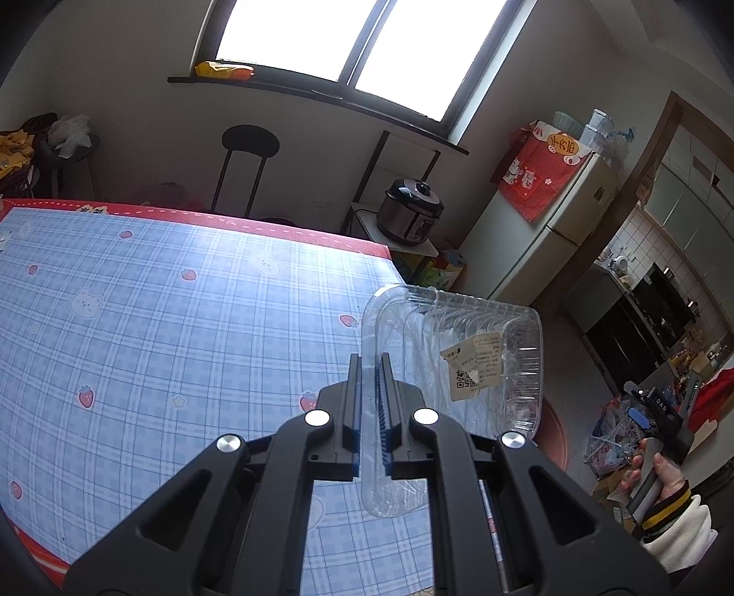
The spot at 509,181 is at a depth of 142.3 cm.
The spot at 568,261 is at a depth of 152.5 cm.
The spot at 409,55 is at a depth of 105.0 cm.
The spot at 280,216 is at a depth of 141.4 cm.
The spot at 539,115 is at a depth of 129.4 cm.
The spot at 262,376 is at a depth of 32.6 cm.
